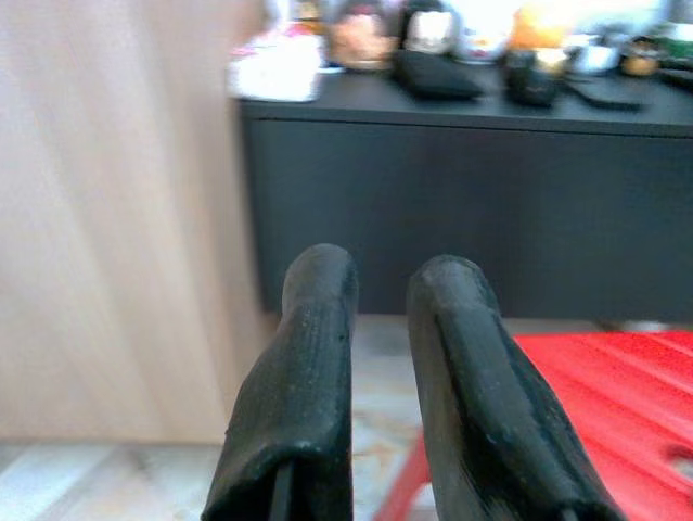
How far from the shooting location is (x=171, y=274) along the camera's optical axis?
0.46 meters

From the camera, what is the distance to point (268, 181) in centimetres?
57.8

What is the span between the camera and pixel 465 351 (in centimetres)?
6.6

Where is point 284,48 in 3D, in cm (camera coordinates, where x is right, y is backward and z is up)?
(-7.3, -51.3, 24.9)

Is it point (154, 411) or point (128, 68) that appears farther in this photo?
point (154, 411)

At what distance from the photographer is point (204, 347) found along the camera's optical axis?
532mm

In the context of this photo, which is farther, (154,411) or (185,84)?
(154,411)

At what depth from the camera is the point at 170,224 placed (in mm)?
426

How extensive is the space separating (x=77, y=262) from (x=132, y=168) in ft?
0.45

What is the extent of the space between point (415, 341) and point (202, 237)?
0.39 m

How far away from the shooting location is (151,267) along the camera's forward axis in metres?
0.46

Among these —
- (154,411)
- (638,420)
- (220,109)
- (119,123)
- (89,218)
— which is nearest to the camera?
(638,420)

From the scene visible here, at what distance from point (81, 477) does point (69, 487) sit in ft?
0.07

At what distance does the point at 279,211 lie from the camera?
60.4 centimetres

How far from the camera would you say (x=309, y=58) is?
524 mm

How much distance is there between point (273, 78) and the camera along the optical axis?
51.1 centimetres

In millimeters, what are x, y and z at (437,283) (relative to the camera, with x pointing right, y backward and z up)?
(17, -85, -4)

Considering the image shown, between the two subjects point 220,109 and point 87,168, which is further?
point 220,109

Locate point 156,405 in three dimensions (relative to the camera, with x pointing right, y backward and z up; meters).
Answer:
(-0.261, -0.604, -0.198)

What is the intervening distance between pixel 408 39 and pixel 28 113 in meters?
0.60

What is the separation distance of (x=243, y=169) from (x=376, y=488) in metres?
0.54

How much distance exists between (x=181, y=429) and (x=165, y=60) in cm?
51.1

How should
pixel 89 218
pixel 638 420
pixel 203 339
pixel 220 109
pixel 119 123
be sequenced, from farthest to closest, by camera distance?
pixel 203 339 > pixel 220 109 > pixel 89 218 > pixel 119 123 > pixel 638 420
